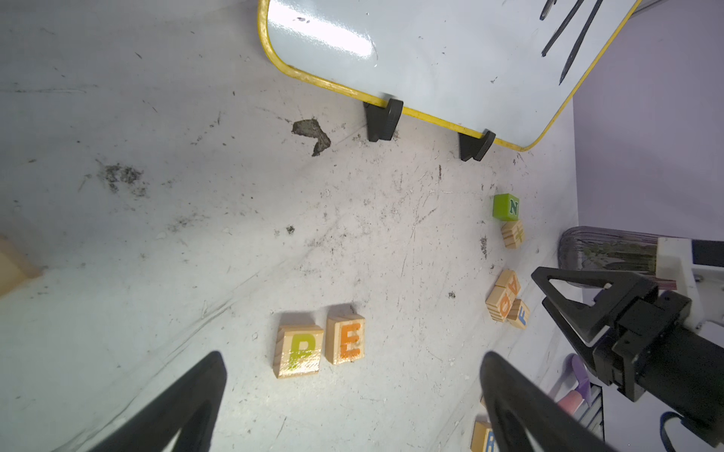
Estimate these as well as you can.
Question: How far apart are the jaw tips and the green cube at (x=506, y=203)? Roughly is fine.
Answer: ~32 cm.

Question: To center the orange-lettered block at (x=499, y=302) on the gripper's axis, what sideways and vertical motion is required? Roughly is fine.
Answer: Right by 18 cm, down by 14 cm.

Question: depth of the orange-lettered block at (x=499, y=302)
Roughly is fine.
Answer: ~32 cm.

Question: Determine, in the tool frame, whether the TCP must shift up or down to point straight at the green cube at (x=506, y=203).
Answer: Down.

